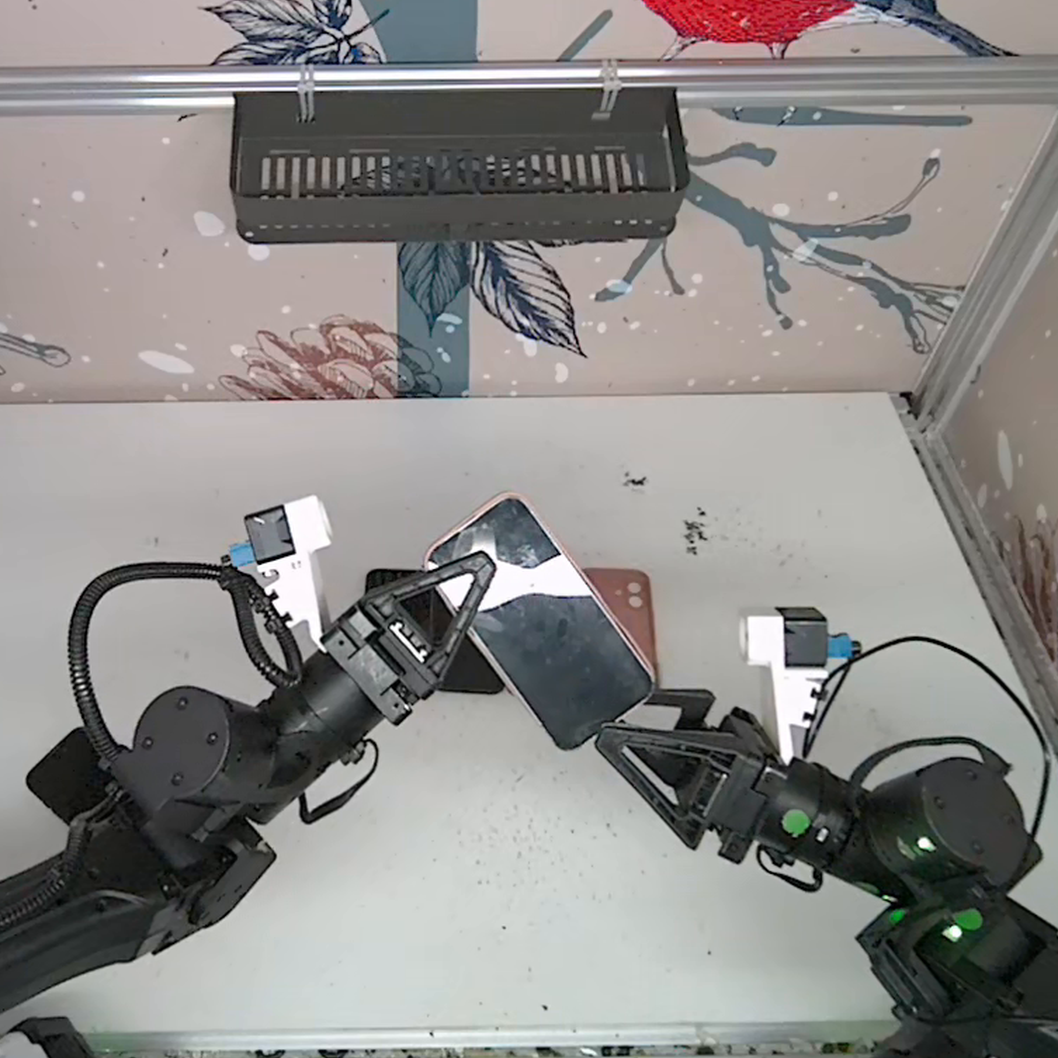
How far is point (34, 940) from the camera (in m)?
0.501
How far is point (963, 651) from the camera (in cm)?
53.6
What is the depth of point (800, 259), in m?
1.154
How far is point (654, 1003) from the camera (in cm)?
81.4
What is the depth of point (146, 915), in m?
0.545
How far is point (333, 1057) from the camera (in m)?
0.812
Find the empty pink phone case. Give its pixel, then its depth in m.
(624, 596), 1.071 m
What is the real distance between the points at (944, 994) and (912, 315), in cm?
86.2
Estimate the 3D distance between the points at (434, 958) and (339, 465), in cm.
56.1
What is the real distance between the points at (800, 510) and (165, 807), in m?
0.860
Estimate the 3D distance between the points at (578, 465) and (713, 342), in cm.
23.1
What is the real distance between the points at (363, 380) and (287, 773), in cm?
74.9
